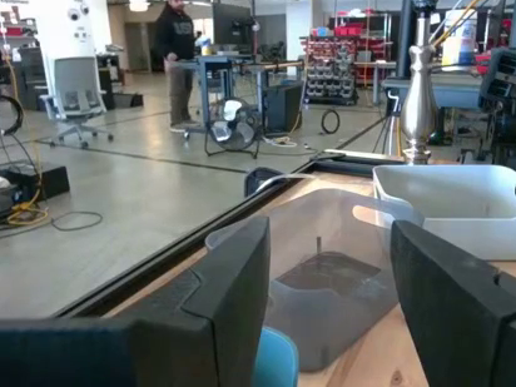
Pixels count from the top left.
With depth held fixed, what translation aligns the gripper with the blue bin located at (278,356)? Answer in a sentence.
Move the gripper 1.9 cm left and 12.3 cm down.
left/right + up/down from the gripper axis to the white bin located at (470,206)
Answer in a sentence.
Aligning the claw with the white bin located at (470,206) in the end effector's frame takes 20.1 cm right and 15.6 cm down.
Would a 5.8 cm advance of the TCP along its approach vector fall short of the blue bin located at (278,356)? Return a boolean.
True
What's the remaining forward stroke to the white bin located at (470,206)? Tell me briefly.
34.6 cm in the pointing direction.
